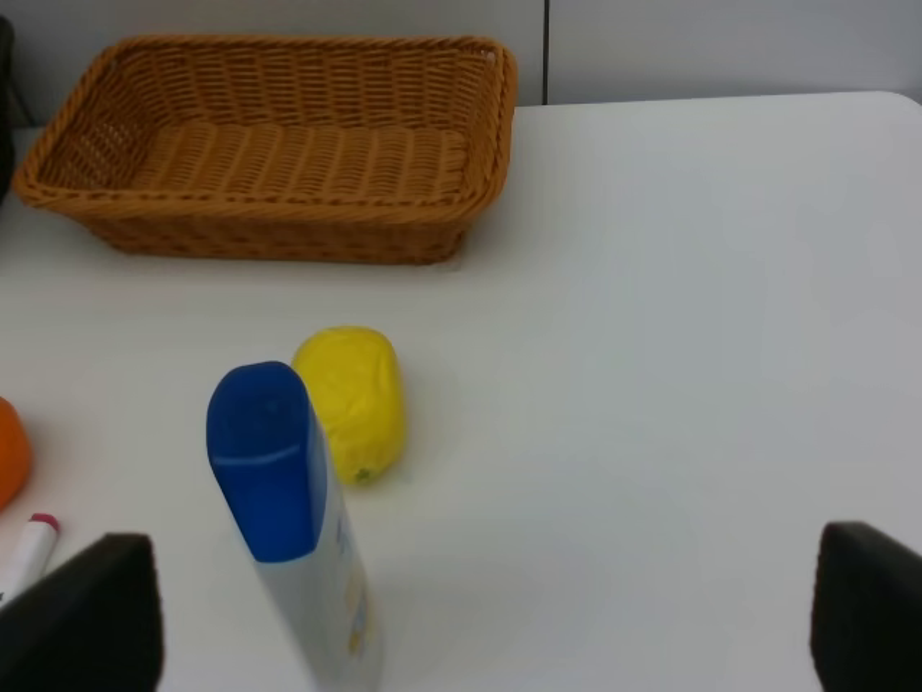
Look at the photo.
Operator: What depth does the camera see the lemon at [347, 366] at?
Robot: 426 mm
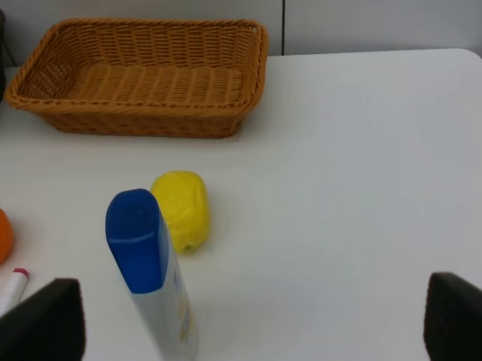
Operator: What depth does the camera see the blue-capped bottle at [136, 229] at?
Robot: 248 mm
